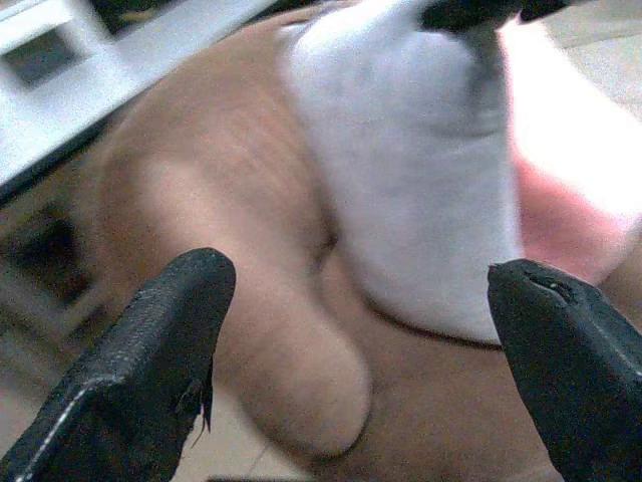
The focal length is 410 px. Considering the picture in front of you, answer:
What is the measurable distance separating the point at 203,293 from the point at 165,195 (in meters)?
0.448

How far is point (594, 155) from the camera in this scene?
0.487 meters

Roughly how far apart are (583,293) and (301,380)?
0.362 m

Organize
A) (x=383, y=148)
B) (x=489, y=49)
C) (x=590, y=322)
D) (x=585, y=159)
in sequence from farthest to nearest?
1. (x=585, y=159)
2. (x=383, y=148)
3. (x=489, y=49)
4. (x=590, y=322)

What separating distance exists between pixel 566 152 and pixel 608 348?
49.5cm

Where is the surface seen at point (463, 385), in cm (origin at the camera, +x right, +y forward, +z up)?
(16.8, 49.9, -17.6)

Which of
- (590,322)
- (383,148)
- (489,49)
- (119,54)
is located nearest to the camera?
(590,322)

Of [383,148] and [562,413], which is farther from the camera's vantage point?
[383,148]

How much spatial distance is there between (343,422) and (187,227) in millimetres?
278

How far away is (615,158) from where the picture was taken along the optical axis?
19.41 inches

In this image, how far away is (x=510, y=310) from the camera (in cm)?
9.1

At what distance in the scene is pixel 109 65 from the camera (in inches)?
32.23

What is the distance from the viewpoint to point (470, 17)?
0.292 metres

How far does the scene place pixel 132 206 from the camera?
0.460 meters

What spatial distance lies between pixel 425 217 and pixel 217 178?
29.8 centimetres

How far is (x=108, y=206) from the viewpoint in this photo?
0.455 metres

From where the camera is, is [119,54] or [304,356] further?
[119,54]

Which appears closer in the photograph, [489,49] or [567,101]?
[489,49]

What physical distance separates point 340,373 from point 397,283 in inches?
4.75

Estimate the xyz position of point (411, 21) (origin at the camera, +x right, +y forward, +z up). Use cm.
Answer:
(6.7, 32.0, 17.3)

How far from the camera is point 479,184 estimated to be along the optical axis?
38.2 centimetres

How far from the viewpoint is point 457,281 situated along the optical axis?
44.5cm

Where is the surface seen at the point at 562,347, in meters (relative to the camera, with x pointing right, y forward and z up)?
(0.042, 0.072, -0.019)
